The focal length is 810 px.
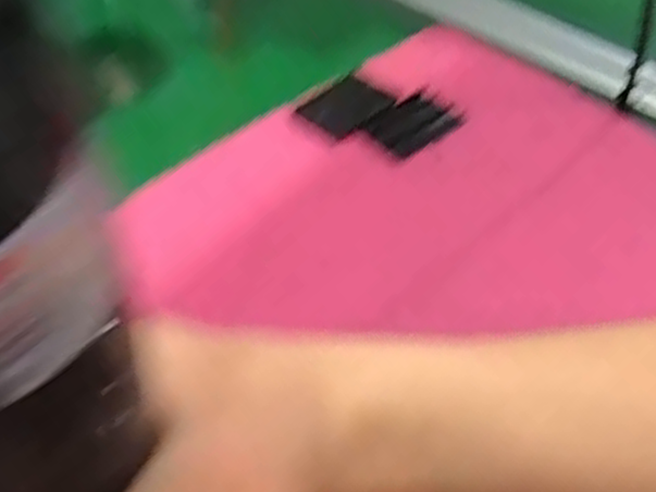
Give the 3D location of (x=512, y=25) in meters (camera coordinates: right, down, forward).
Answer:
(0.120, -0.143, 0.526)

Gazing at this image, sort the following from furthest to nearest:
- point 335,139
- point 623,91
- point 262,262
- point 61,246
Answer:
point 623,91 → point 335,139 → point 262,262 → point 61,246

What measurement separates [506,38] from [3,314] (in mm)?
500

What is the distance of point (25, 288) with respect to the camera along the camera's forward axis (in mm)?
72

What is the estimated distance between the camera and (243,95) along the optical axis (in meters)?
0.491

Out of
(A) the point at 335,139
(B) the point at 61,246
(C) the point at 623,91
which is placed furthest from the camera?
(C) the point at 623,91

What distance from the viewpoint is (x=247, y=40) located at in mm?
522

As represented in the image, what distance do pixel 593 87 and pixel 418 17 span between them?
0.420ft

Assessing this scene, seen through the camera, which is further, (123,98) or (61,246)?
(123,98)

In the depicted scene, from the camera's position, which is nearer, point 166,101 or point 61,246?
point 61,246

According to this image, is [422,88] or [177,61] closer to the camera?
[422,88]

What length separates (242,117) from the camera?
485 millimetres

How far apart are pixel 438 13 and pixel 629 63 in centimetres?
13.5

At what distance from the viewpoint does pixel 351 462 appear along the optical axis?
6.97 inches

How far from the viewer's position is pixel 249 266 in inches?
15.39

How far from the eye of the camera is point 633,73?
0.478 meters

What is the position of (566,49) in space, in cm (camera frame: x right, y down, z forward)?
(15.0, -12.4, 50.9)

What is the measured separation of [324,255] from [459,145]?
0.102m

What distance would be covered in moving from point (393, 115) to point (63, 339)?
1.265ft

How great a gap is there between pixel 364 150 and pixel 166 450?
1.118ft

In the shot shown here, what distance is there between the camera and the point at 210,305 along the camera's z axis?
37.9 centimetres

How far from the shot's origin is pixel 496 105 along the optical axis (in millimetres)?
458

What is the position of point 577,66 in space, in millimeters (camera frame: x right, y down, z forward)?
(154, -111, 499)
